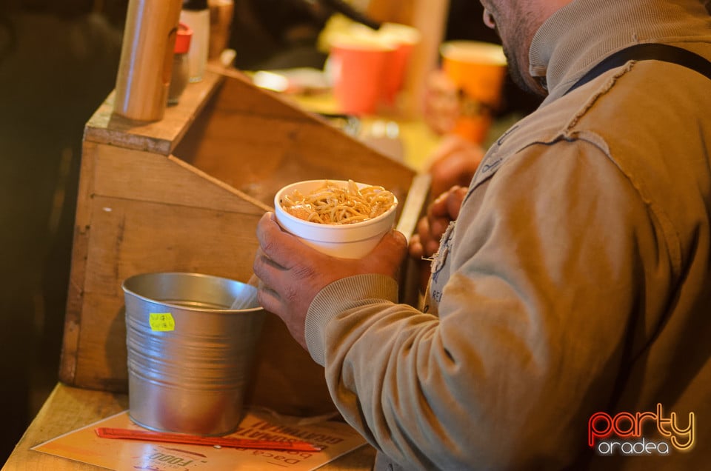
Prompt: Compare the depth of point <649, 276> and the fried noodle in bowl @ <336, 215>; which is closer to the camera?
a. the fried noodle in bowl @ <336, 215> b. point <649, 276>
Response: b

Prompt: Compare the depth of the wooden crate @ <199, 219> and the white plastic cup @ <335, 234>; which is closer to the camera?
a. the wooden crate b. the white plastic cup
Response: b

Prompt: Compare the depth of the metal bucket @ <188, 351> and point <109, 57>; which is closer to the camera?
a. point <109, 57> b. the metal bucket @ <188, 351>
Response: b

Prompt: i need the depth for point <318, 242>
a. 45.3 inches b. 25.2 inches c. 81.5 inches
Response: a

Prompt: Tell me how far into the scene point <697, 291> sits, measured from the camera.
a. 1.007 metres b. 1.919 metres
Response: a

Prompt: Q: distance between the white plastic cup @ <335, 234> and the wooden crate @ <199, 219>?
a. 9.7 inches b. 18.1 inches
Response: a

